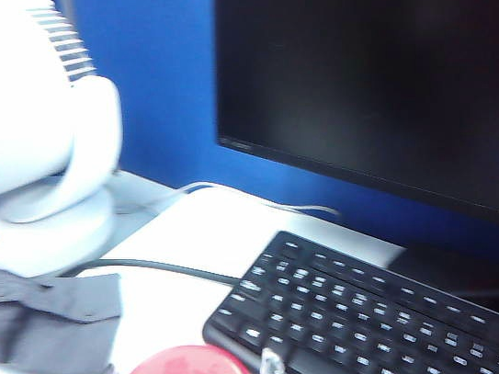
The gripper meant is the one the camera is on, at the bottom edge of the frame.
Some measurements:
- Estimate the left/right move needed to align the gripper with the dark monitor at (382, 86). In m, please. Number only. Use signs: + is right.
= +0.112
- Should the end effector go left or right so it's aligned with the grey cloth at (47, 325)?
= left
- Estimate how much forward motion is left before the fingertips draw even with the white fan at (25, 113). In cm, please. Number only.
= 32.1
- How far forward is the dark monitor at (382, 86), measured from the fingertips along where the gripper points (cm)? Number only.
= 23.6
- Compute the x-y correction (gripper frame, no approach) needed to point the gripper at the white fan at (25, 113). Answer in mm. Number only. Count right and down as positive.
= -193, +54
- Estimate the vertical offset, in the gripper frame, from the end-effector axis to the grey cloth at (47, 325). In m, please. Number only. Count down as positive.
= +0.198
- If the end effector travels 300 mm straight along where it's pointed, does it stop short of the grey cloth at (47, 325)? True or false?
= false
